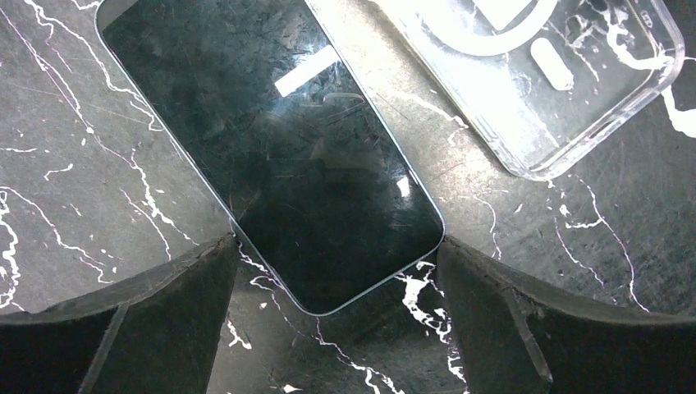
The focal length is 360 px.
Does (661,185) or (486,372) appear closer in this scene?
(486,372)

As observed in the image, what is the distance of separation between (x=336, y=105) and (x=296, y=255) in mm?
64

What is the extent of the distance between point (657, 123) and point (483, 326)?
0.12 meters

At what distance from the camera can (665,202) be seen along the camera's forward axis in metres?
0.15

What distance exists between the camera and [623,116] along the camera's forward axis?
0.14m

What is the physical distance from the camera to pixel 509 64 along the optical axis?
0.14 meters

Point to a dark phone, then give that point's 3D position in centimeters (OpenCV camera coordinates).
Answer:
[280, 165], at (-2.5, -1.4, 14.4)

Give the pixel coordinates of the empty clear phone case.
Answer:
(533,83)

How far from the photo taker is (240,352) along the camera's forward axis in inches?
6.28

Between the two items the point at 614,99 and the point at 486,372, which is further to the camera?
the point at 614,99

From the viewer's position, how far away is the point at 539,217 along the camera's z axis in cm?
15.1

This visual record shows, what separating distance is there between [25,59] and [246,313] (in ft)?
0.44

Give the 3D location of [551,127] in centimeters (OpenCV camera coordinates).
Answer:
(8.6, -3.0, 14.4)

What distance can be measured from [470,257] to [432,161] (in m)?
0.05

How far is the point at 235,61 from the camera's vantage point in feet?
0.45

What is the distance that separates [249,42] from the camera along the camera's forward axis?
0.448 ft

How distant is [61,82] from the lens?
138 millimetres

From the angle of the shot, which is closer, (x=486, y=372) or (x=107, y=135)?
(x=486, y=372)

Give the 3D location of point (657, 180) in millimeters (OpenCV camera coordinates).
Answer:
(134, -8, 149)
